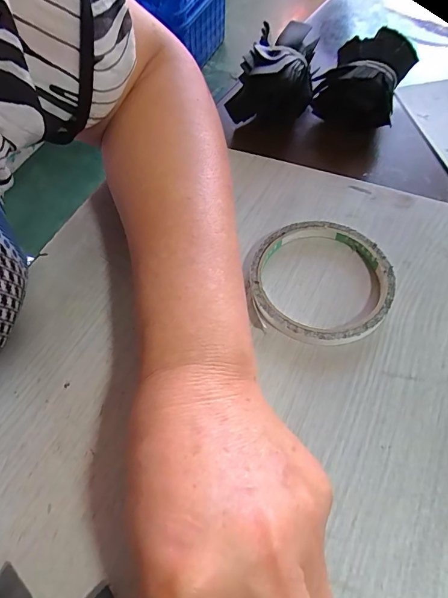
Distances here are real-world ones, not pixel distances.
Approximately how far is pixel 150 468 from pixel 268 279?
0.472 feet

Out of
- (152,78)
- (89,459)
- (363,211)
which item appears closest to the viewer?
(89,459)

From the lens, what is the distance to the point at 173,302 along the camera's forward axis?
0.185m

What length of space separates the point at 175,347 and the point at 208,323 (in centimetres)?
1.9

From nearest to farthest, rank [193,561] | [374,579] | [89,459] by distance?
[193,561] < [374,579] < [89,459]

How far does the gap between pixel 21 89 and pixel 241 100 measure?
0.187 metres

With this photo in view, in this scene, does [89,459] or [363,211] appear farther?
[363,211]

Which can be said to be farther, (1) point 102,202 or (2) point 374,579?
(1) point 102,202

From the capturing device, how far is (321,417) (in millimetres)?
208

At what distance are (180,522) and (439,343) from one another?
0.177 meters

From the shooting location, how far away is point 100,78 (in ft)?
0.701

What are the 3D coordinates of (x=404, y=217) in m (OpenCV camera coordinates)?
(0.127, -0.057, 0.270)

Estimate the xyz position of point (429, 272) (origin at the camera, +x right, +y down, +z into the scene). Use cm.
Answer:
(13.2, -1.7, 24.7)

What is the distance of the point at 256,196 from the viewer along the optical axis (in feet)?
0.971

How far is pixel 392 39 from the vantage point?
0.324 meters

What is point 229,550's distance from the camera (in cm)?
11.9

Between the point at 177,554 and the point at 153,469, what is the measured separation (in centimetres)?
3.2

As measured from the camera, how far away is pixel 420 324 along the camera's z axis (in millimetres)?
231

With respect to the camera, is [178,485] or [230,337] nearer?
[178,485]

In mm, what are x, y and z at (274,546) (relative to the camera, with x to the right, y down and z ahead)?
(16, 78, 121)

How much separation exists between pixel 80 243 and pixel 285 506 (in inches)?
8.70

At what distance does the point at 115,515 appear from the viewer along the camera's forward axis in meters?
0.188

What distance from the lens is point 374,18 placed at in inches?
17.08
